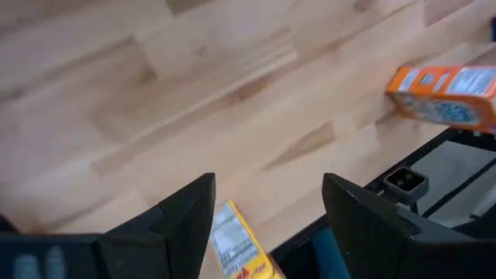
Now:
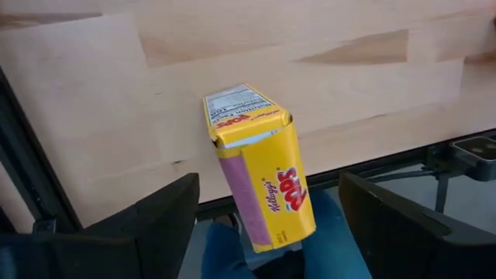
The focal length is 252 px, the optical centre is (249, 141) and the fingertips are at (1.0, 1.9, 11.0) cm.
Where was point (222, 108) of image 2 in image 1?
[225, 251]
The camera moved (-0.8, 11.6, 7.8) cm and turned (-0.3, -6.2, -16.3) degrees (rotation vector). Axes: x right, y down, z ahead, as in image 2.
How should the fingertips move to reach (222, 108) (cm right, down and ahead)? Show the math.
Same point in image 1: (225, 251)
Lens distortion: small
With the camera's turn undone = (225, 251) rotated by (0.3, 6.2, 16.3) degrees = (223, 241)
Parallax in y = 241 − 108 = 133 px
Pixels from centre = 241 − 141 = 100 px
Depth = (focal length × move down − pixels from centre × move ahead) ÷ parallax = (252 × 11.6 − 100 × 7.8) ÷ 133 = (2923.2 − 780) ÷ 133 = 2143.2 ÷ 133 = 16.1 cm
Right of the camera = (x − centre x) × depth ÷ focal length = (222 − 249) × 16.1 ÷ 252 = -1.7 cm
Down from the camera = (y − centre y) × depth ÷ focal length = (108 − 141) × 16.1 ÷ 252 = -2.1 cm
Offset = (right, down, depth) − fingertips = (-1.7, -2.1, 16.1) − (1.0, 1.9, 11.0) = (-2.7, -4.0, 5.1) cm
Between the fingers? no
